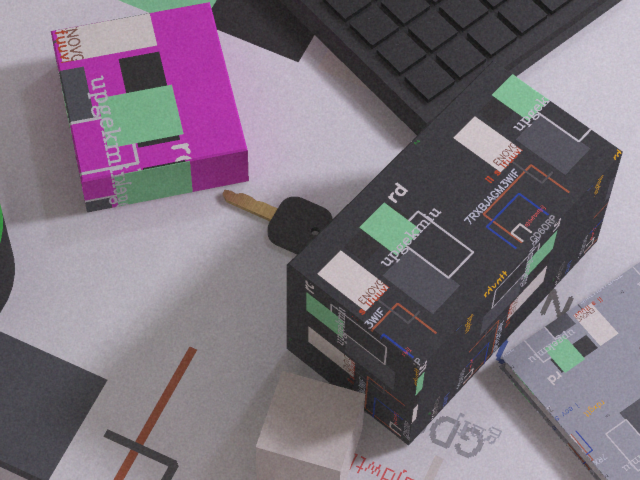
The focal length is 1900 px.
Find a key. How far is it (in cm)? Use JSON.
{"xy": [285, 218], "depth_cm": 82.9}
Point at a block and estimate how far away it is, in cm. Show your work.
Location: (309, 431)
Edge pixels: (264, 423), (355, 449)
Span in pixels = sqrt((355 - 264)^2 + (449 - 423)^2) = 95 px
Actual span ≈ 3.9 cm
Depth = focal length * actual span / span in pixels = 1900 * 3.9 / 95 = 78.0 cm
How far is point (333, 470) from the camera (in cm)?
73.9
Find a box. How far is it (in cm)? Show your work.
Location: (150, 107)
Edge pixels: (134, 16), (169, 195)
Span in pixels = sqrt((169 - 134)^2 + (195 - 16)^2) = 182 px
Actual span ≈ 8.4 cm
Depth = focal length * actual span / span in pixels = 1900 * 8.4 / 182 = 87.7 cm
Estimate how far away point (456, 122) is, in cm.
76.9
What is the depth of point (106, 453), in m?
0.78
